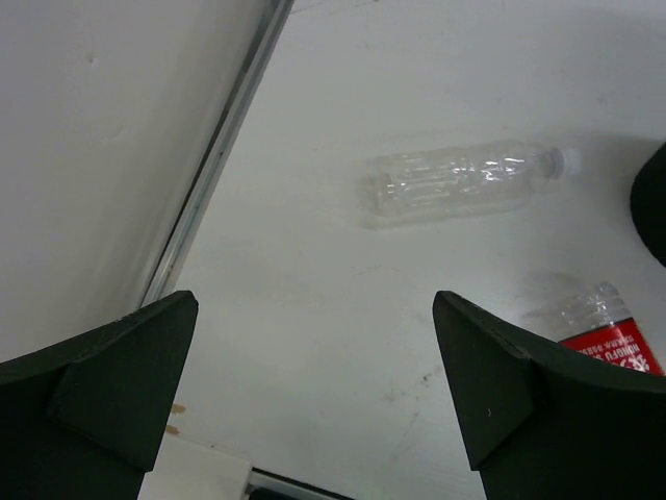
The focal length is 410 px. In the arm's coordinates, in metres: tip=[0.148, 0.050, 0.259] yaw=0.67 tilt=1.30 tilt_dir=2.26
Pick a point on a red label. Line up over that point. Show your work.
Red label: at (618, 344)
Going straight down, the gripper lands at: (350, 381)
Offset right in the image: about 0.216 m
Offset up in the image: about 0.018 m
Image right, in the arm's axes = (cos(yaw), sin(yaw)) = (cos(0.67), sin(0.67)) = (0.784, 0.621)
Image up, in the arm's axes = (-sin(yaw), cos(yaw)) = (-0.621, 0.784)
Move = offset right * image right + offset up * image up = 0.216 * (0.784, 0.621) + 0.018 * (-0.621, 0.784) = (0.158, 0.148) m
Goal = tip + move = (0.148, 0.050) + (0.158, 0.148) = (0.306, 0.198) m
Length of the move = sqrt(0.158^2 + 0.148^2) = 0.216 m
Lined up already (within 0.02 m)? 0.216 >= 0.02, so no
